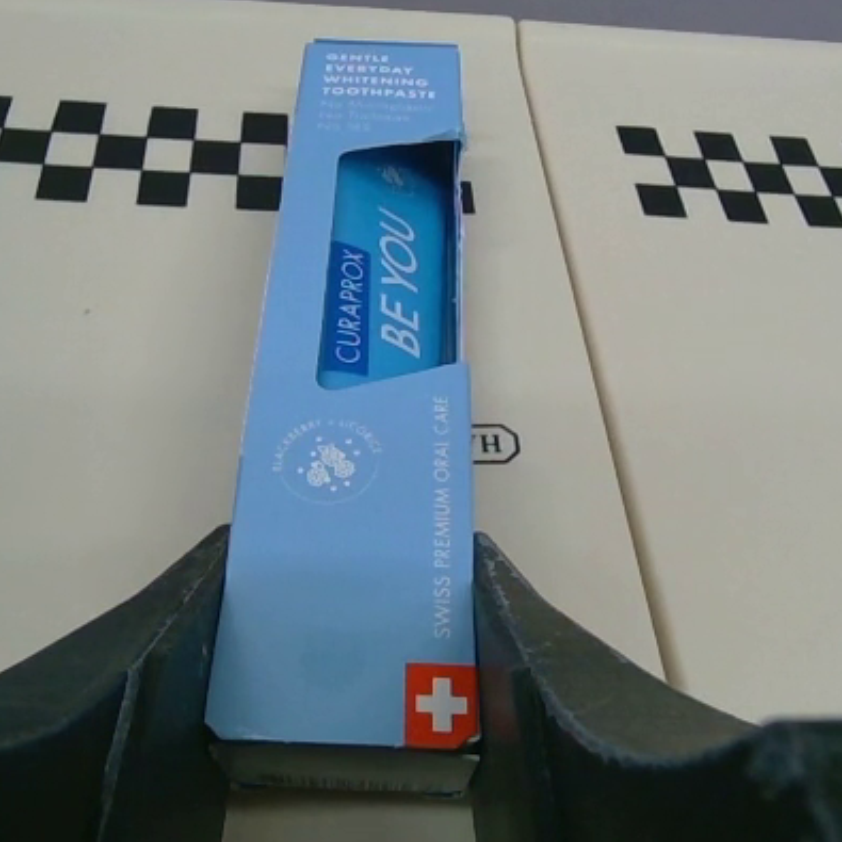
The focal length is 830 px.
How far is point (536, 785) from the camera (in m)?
0.063
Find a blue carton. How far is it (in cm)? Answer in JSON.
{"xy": [346, 644], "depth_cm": 11.5}
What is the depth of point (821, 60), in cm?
27.1
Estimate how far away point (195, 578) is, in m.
0.112
